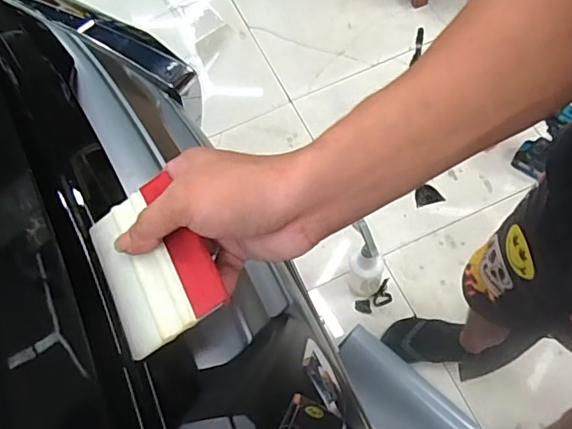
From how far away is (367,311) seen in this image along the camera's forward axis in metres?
1.34

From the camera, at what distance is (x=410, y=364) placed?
1.28 metres

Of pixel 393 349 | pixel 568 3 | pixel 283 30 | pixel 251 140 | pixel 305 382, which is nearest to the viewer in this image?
pixel 568 3

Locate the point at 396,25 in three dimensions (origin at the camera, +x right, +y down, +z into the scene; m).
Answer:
(0.396, -0.678, 1.836)

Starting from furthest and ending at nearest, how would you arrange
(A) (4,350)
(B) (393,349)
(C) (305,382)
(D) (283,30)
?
(D) (283,30) > (B) (393,349) > (A) (4,350) > (C) (305,382)

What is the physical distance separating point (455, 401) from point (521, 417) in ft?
0.51

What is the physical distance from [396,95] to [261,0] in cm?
179.4

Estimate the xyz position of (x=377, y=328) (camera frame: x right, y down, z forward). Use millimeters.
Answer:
(239, 296, 1330)

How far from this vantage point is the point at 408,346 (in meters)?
1.26

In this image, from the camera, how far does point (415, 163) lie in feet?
1.00

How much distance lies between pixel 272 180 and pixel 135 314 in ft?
0.40

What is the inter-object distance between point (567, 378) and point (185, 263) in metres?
1.20

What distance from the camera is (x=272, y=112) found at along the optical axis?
5.556 feet

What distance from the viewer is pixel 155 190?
340mm

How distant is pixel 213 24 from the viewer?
188.2 centimetres

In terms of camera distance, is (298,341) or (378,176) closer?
(378,176)

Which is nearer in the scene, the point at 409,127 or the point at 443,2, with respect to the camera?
the point at 409,127

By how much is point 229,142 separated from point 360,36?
63.2 cm

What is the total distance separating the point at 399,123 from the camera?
297 mm

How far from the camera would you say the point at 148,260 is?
0.32 m

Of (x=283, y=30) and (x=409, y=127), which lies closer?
(x=409, y=127)

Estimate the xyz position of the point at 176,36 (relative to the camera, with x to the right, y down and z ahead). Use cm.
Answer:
(-43.6, -70.9, 203.5)

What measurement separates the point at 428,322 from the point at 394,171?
43.01 inches
